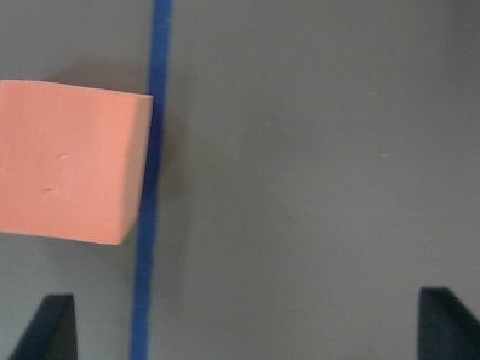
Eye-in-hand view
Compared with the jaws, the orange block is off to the left.
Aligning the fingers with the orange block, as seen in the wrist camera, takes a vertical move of 32 millimetres up.
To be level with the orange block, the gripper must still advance 74 millimetres.
